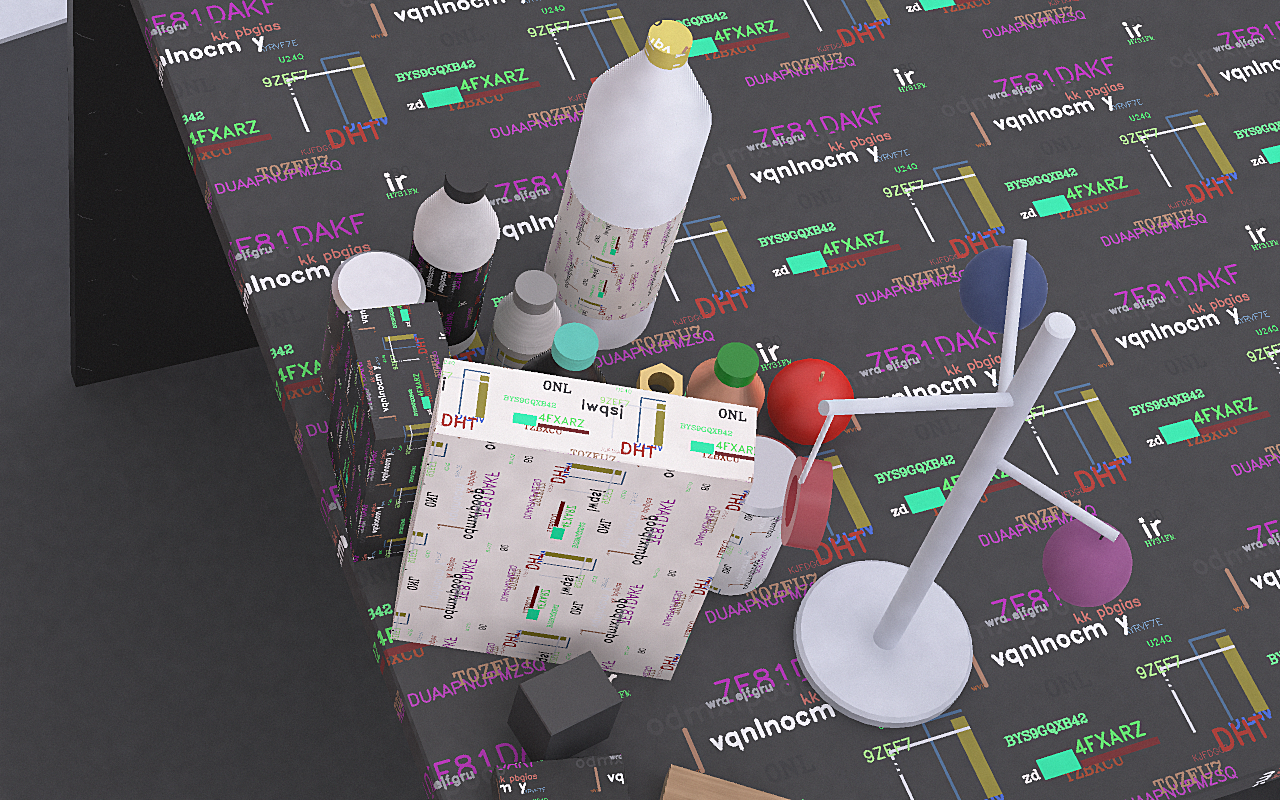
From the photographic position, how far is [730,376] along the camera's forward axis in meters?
1.80

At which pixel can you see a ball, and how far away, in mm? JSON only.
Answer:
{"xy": [1086, 565], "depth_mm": 1617}

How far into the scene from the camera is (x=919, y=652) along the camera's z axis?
1837 mm

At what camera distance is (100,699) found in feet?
8.53

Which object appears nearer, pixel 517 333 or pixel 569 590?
pixel 569 590

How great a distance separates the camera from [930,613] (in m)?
1.86

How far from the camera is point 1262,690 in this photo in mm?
1888

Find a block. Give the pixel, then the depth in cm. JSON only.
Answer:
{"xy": [564, 709], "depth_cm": 171.1}

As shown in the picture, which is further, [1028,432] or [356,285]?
[1028,432]

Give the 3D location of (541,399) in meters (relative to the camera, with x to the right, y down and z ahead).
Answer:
(-0.061, 0.000, 1.585)

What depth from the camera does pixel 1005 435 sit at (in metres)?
1.59

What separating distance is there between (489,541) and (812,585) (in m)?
0.30

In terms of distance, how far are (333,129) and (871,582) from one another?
0.56m

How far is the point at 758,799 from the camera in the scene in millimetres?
1743

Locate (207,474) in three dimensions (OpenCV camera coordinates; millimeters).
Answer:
(-464, 80, 2761)

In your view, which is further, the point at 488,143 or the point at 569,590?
the point at 488,143

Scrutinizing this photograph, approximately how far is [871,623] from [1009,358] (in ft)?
0.99

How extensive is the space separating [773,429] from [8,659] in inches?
40.41

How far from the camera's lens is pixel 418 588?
1721 mm
